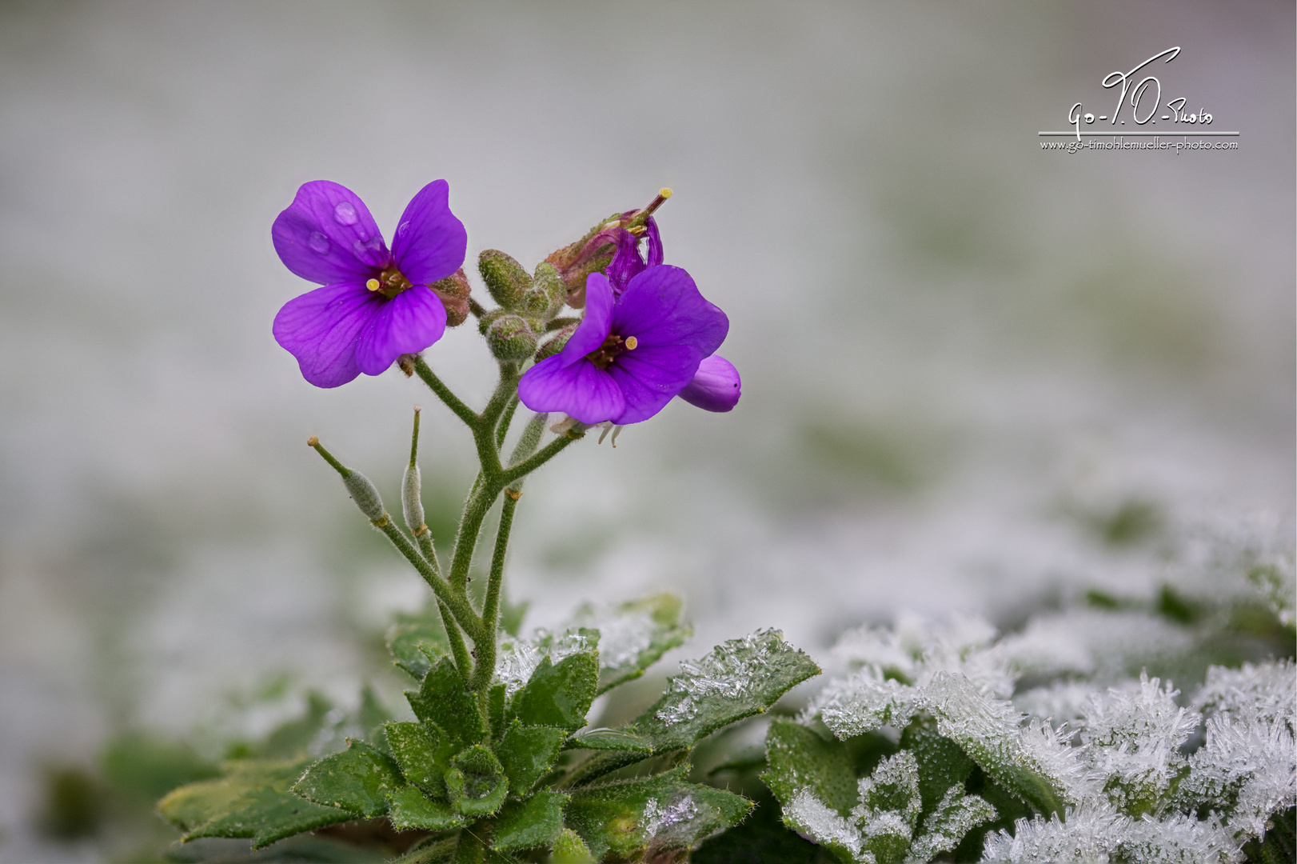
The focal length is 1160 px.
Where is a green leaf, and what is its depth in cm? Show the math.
Pixel: (246, 805)
Endpoints: (158, 805), (353, 812)
Span in pixels = sqrt((353 - 158)^2 + (812 - 805)^2) = 195 px
Physical span: about 2.1 cm
Depth = focal length * physical span / span in pixels = 1160 * 2.1 / 195 = 12.5 cm
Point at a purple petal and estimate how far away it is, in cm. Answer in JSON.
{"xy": [668, 312], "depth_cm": 10.0}
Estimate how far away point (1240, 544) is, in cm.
14.9
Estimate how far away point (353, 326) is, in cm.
10.0
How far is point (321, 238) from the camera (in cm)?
10.2
